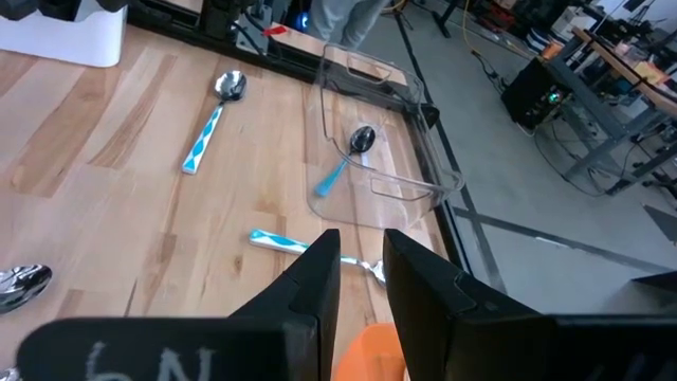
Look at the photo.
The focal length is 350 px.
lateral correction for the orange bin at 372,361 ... Right.
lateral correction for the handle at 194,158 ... Left.
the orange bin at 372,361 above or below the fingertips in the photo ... Below.
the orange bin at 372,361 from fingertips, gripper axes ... Right by 2.4 cm, down by 21.8 cm, forward by 15.4 cm.
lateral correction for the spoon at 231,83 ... Left.
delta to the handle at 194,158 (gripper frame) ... Left by 17.3 cm, down by 5.0 cm, forward by 28.0 cm.
